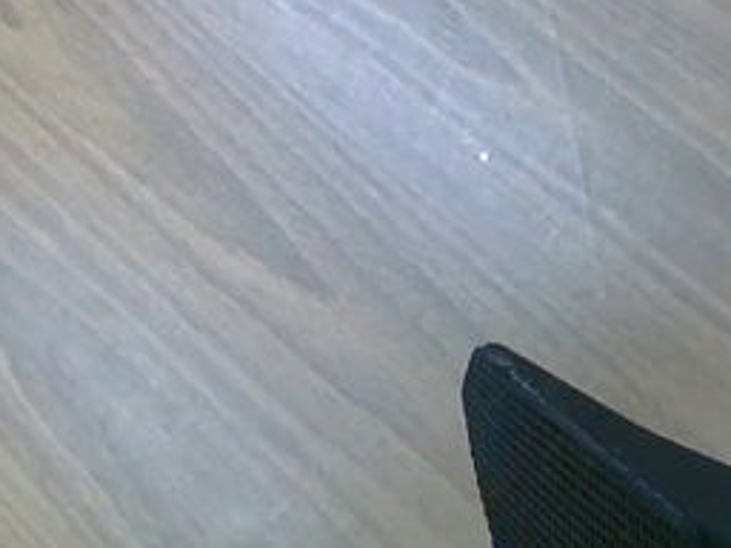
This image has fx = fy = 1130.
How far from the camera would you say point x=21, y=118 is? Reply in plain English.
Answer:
Point x=21, y=118 sits about 0.333 meters away.
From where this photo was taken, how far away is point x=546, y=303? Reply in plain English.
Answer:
0.283 meters or so.
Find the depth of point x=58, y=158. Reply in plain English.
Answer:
I'd estimate 0.328 meters.
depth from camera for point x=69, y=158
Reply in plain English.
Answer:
0.326 meters, roughly.
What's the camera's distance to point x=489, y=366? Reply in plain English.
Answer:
It's roughly 0.147 meters from the lens.
